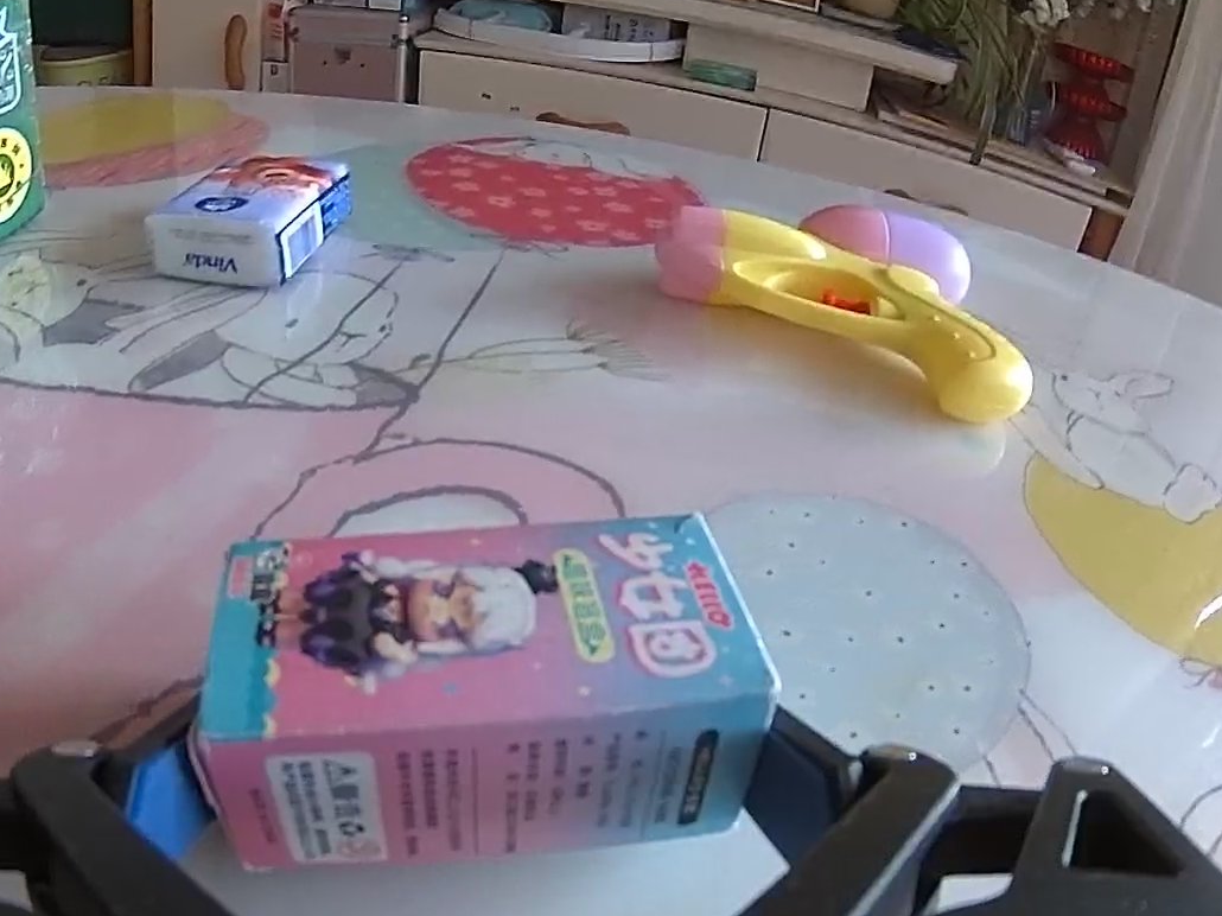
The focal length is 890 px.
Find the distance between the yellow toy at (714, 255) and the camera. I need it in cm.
approx. 26.5 centimetres

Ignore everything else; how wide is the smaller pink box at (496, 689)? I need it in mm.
approx. 44 millimetres

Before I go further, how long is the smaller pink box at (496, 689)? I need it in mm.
approx. 70 millimetres

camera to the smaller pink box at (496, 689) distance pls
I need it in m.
approx. 0.102 metres

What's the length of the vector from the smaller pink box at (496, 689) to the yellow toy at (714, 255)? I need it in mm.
approx. 202 millimetres

